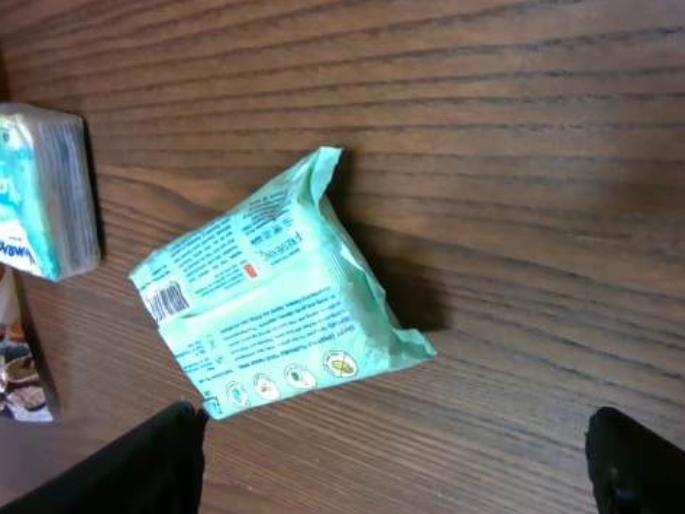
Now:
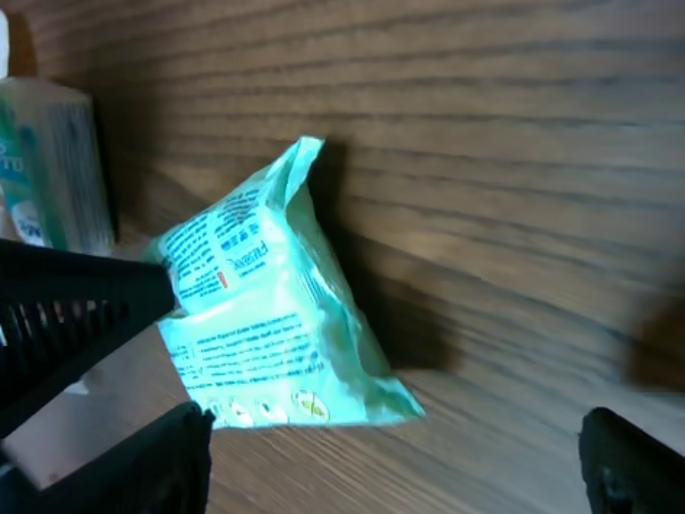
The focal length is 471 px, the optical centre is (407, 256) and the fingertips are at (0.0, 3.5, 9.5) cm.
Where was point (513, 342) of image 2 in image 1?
[496, 294]
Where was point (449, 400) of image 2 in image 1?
[444, 350]
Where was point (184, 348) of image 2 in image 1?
[199, 343]
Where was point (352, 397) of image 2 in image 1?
[378, 350]
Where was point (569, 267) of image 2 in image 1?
[538, 231]
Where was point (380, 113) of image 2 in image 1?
[384, 125]
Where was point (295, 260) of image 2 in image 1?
[326, 244]
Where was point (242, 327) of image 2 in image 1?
[276, 307]
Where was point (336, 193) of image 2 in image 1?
[346, 191]
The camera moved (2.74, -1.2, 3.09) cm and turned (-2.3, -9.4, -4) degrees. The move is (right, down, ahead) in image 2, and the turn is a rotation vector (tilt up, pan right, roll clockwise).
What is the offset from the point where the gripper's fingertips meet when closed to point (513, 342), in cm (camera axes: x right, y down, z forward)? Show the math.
In image 1: (496, 294)
Lens distortion: small
Without the rotation = (496, 294) rotated by (2.3, 9.4, 4) degrees = (577, 285)
Parallax in x = 577 - 513 = 64 px
Pixels from centre = 577 - 407 = 170 px
Depth = (focal length · move right - pixels from centre · move ahead) / parallax = (471 · 2.74 - 170 · 3.09) / 64 = (1290.54 - 525.3) / 64 = 765.24 / 64 = 12.0 cm
Right of the camera = (x - centre x) · depth / focal length = (513 - 407) · 12.0 / 471 = 2.7 cm
Down from the camera = (y - centre y) · depth / focal length = (342 - 256) · 12.0 / 471 = 2.2 cm
Offset = (right, down, depth) - fingertips = (2.7, 2.2, 12.0) - (0.0, 3.5, 9.5) = (2.7, -1.3, 2.5) cm
Between the fingers? no
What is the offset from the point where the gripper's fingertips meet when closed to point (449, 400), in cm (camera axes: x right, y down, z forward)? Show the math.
In image 1: (444, 350)
Lens distortion: small
Without the rotation = (444, 350) rotated by (2.3, 9.4, 4) degrees = (517, 338)
Parallax in x = 517 - 449 = 68 px
Pixels from centre = 517 - 407 = 110 px
Depth = (focal length · move right - pixels from centre · move ahead) / parallax = (471 · 2.74 - 110 · 3.09) / 68 = (1290.54 - 339.9) / 68 = 950.64 / 68 = 14.0 cm
Right of the camera = (x - centre x) · depth / focal length = (449 - 407) · 14.0 / 471 = 1.2 cm
Down from the camera = (y - centre y) · depth / focal length = (400 - 256) · 14.0 / 471 = 4.3 cm
Offset = (right, down, depth) - fingertips = (1.2, 4.3, 14.0) - (0.0, 3.5, 9.5) = (1.2, 0.8, 4.5) cm
Between the fingers? no
